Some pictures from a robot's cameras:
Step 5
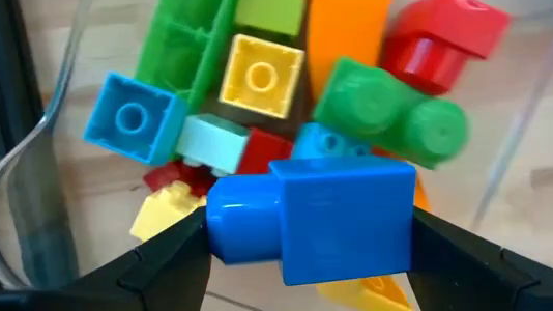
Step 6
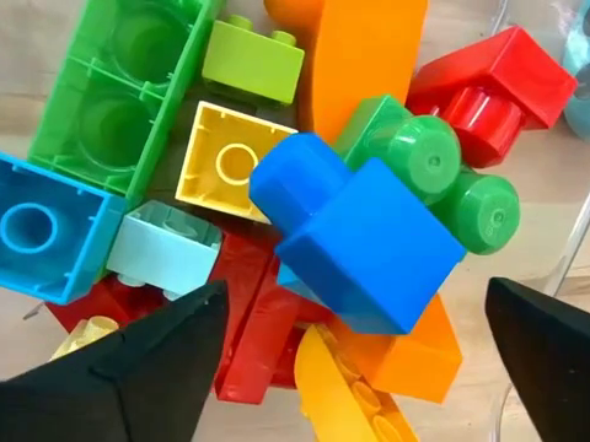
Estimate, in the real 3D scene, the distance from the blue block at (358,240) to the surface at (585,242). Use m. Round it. 0.19 meters
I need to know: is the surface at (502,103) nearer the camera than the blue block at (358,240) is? no
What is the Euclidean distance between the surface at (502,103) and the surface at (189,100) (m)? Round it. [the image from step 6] 0.12 meters
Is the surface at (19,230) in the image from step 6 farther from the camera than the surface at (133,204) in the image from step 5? no
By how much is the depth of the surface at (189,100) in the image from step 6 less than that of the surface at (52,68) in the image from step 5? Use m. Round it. 0.04 meters
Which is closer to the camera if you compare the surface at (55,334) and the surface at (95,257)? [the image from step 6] the surface at (95,257)
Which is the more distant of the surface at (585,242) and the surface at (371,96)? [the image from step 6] the surface at (585,242)
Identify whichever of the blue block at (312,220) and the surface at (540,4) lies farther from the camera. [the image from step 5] the surface at (540,4)
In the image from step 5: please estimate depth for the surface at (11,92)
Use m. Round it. 0.19 meters
